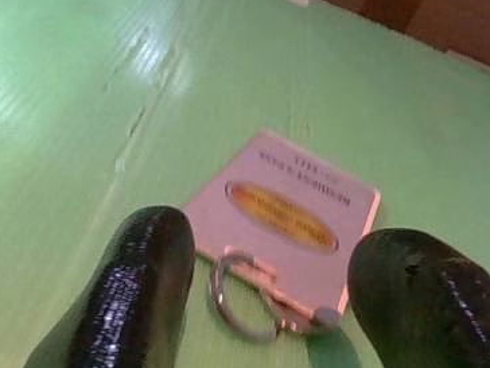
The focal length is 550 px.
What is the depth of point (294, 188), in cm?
19.6
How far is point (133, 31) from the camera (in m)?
0.26
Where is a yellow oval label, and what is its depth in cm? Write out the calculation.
Position in the image: (257, 202)
Edge pixels: (226, 185), (337, 246)
Span in pixels = √((337 - 226)² + (246 - 185)²) = 127 px
Physical span ≈ 4.1 cm
Distance from the camera = focal length × physical span / span in pixels = 550 × 4.1 / 127 = 17.8 cm
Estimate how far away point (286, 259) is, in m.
0.16
